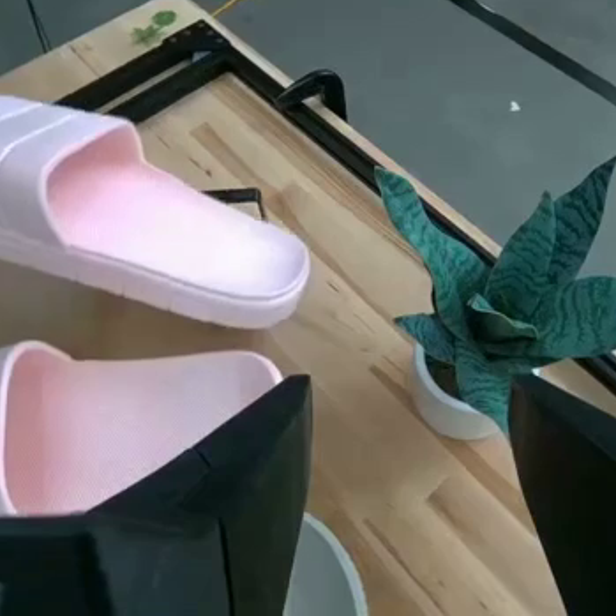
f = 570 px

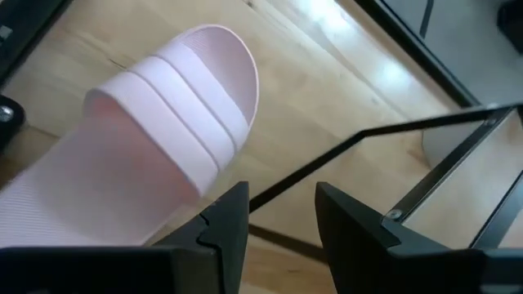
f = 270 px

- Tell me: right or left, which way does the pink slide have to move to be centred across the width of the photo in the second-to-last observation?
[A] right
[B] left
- [A] right
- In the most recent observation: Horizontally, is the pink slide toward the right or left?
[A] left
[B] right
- [A] left
